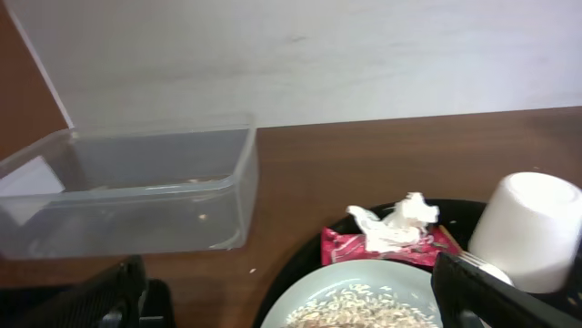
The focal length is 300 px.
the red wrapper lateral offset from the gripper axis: 0.052 m to the right
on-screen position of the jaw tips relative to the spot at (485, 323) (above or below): above
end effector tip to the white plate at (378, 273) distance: 0.205 m
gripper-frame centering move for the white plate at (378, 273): 0.081 m to the right; 0.138 m down
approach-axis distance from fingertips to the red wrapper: 0.164 m
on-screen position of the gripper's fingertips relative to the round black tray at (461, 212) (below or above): below
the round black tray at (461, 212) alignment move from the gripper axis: 0.192 m to the right; 0.123 m down
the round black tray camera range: 0.332 m
